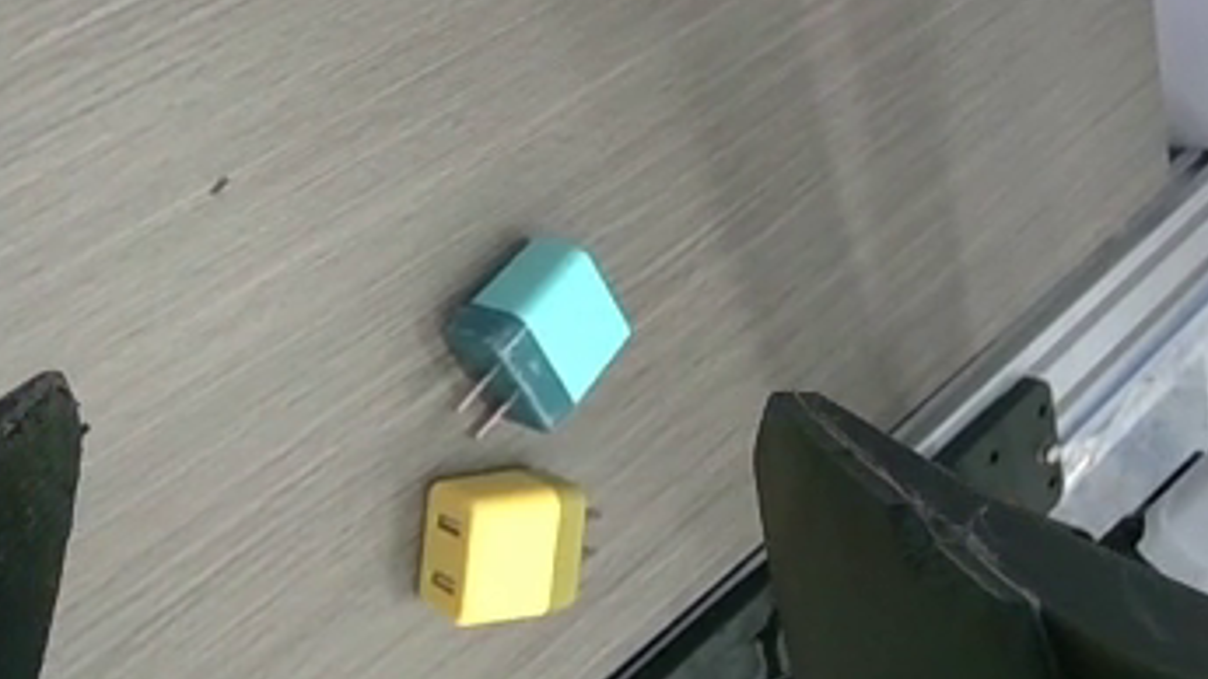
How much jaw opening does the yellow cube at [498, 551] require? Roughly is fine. 5 cm
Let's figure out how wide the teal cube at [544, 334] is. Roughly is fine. 5 cm
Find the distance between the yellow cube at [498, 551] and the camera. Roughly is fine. 41 cm
